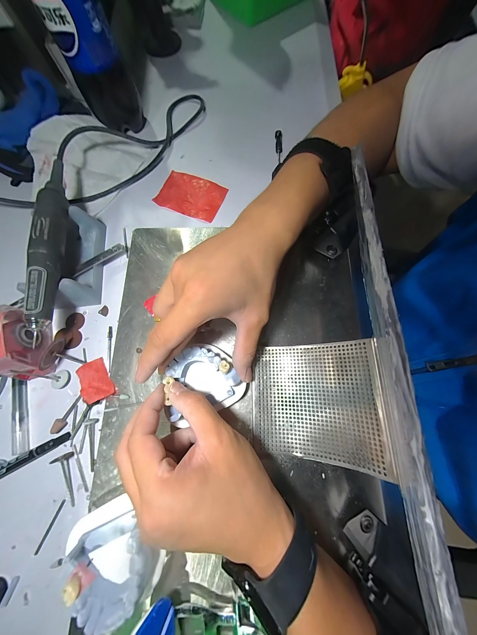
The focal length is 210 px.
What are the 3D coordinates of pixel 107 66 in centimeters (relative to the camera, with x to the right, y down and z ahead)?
(-15.3, -29.4, 24.1)

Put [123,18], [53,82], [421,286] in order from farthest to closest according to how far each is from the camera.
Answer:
[123,18]
[53,82]
[421,286]

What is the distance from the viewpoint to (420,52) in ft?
2.089

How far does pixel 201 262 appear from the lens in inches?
5.90

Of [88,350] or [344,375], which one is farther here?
[88,350]

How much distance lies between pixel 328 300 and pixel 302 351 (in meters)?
0.073

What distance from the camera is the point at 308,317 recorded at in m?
0.230

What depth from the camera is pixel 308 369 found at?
196 mm

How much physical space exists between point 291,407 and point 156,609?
0.569 ft

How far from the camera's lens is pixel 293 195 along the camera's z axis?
0.547 ft

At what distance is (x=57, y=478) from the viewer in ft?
0.644

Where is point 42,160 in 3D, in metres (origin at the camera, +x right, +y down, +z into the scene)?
(-0.260, -0.209, 0.274)

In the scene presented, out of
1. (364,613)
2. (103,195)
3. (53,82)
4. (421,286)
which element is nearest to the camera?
(364,613)

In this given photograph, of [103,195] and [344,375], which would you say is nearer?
[344,375]

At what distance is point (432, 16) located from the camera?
563mm

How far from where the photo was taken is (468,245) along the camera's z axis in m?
0.188

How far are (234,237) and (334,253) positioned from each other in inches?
4.89

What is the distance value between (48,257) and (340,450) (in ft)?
1.038

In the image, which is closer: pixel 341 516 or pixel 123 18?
pixel 341 516

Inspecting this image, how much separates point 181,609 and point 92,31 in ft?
1.789

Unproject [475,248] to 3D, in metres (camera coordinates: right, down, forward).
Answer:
(0.208, -0.061, 0.181)

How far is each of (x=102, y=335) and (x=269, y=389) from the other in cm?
19.0

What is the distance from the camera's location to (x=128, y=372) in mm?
219
